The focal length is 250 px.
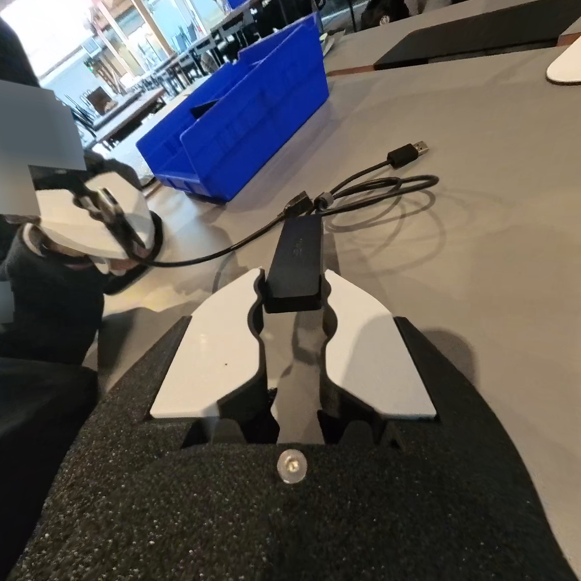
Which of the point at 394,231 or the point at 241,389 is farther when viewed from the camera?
the point at 394,231

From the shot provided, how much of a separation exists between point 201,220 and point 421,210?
31.1cm

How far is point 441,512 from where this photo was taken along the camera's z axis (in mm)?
42

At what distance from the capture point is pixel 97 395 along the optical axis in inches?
10.53

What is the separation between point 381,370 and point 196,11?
742.3cm

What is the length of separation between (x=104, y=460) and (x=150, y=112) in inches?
120.04

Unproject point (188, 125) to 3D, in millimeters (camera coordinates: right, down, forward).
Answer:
(-191, -310, 477)

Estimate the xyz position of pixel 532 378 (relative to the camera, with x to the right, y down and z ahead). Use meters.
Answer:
(0.118, 0.043, 0.121)

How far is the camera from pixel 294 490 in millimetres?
45

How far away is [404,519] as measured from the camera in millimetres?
41

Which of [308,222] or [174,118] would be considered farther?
[174,118]

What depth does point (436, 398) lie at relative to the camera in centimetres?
6.4

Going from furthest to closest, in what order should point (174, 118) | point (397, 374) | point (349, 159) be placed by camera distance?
point (174, 118) > point (349, 159) > point (397, 374)

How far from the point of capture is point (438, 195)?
211 mm

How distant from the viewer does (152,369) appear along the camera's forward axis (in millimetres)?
72

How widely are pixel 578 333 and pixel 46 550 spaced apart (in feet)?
0.661

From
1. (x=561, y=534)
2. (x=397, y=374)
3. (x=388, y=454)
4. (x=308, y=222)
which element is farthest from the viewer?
(x=308, y=222)

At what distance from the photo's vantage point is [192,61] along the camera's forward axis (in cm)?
450.6

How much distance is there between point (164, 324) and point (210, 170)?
21.0cm

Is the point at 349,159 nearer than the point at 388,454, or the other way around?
the point at 388,454

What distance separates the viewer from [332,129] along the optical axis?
366 millimetres

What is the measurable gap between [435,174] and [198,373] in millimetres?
255

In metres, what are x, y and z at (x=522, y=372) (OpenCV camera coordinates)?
(0.116, 0.041, 0.124)
